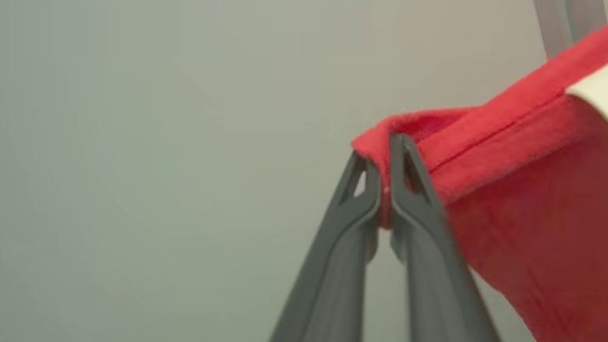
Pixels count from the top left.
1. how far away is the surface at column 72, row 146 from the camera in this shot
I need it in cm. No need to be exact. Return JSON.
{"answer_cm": 45}
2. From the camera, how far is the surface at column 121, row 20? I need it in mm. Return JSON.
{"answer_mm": 390}
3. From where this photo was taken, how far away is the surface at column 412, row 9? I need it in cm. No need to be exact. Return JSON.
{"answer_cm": 34}
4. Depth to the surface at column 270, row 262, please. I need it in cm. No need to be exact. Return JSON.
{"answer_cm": 46}
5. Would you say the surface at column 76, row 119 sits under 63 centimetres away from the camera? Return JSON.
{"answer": true}
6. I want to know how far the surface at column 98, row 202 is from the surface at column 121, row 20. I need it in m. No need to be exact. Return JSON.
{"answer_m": 0.20}
